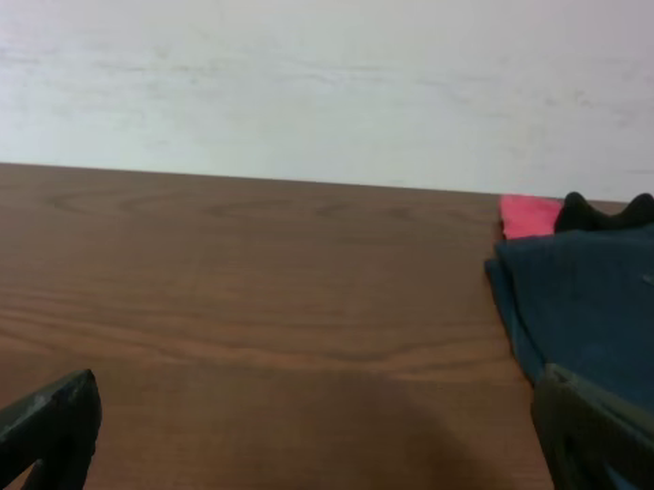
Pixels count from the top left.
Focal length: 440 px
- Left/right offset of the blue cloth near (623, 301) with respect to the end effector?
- 23.8 centimetres right
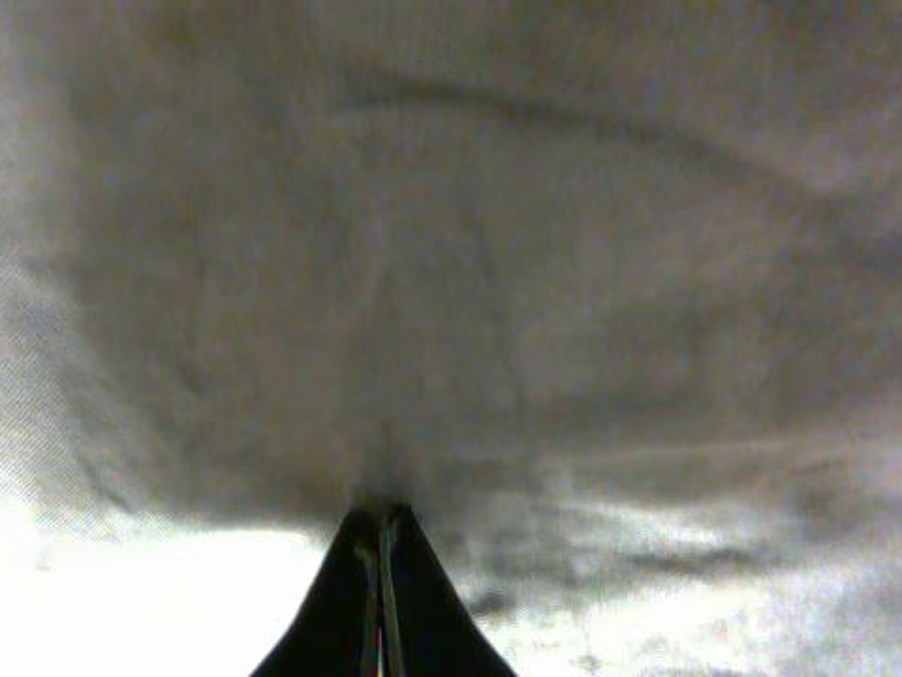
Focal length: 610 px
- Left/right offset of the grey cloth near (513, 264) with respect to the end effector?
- 1.8 centimetres right
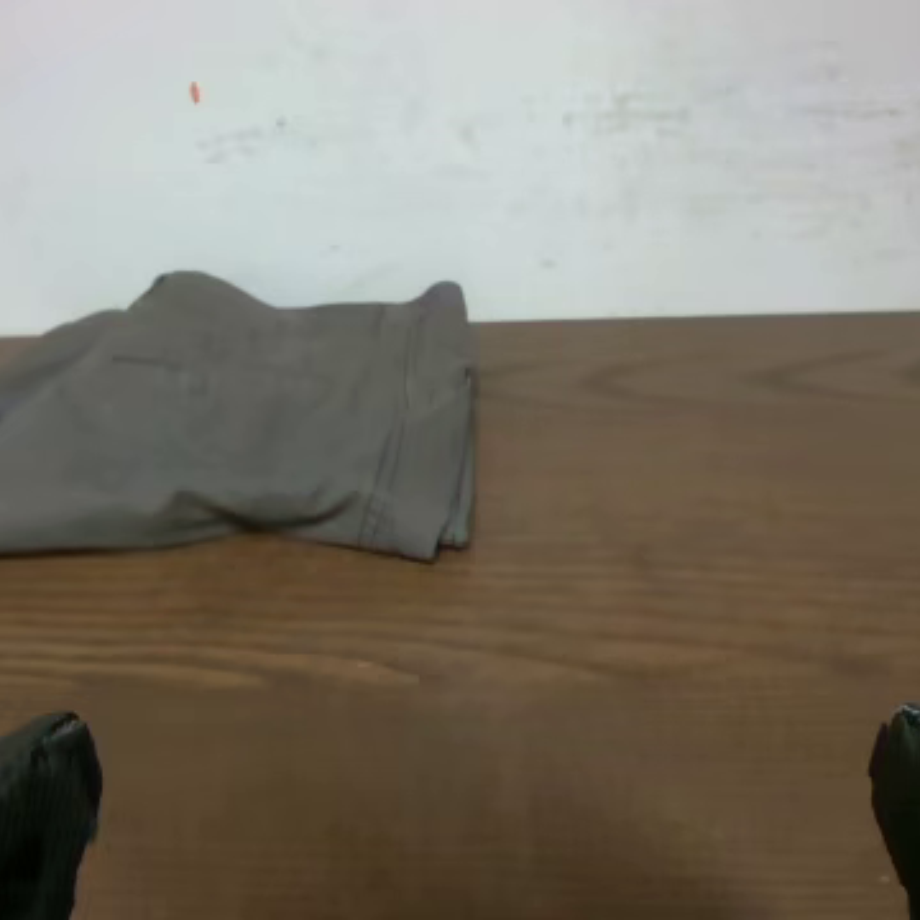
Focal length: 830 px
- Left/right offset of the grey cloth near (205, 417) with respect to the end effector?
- 14.9 centimetres left
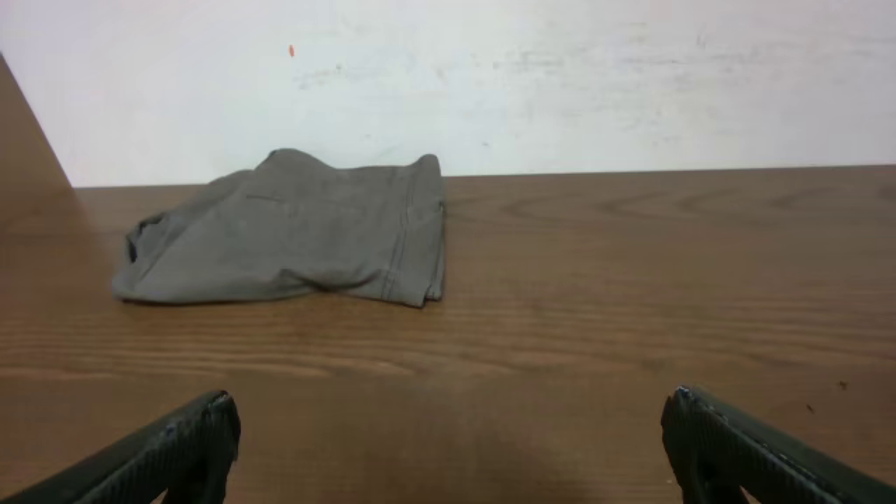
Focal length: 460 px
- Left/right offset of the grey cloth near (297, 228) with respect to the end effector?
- 14.9 centimetres left
